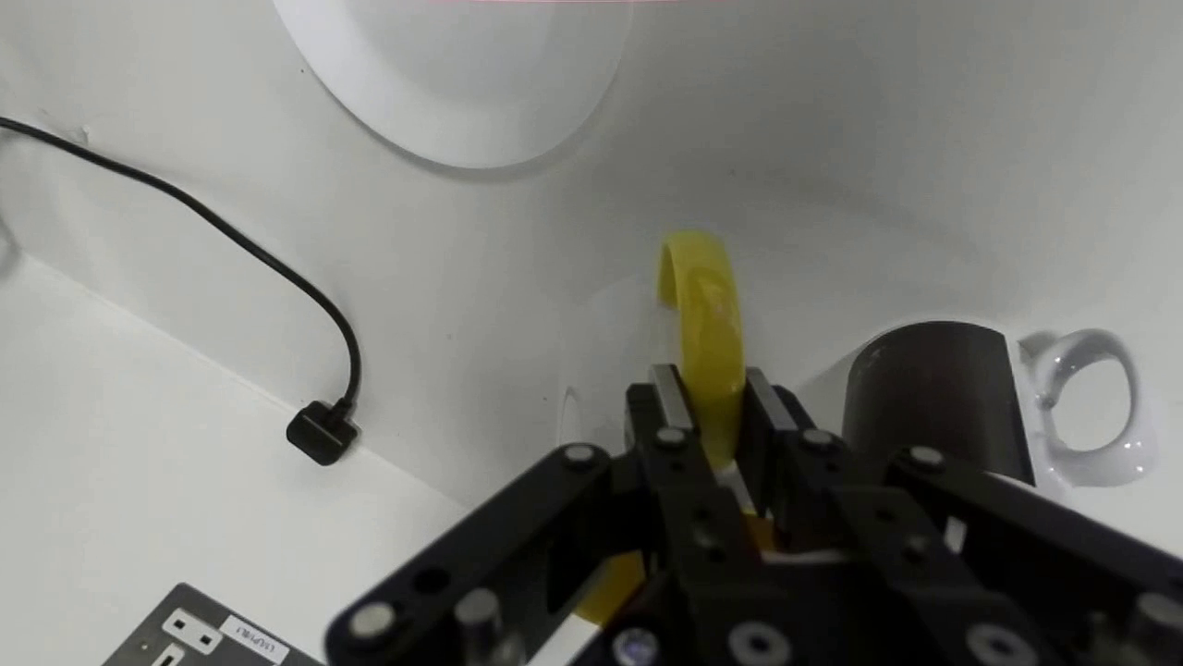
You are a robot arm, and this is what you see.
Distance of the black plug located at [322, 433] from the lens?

52.5 cm

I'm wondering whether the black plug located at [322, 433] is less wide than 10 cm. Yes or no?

Yes

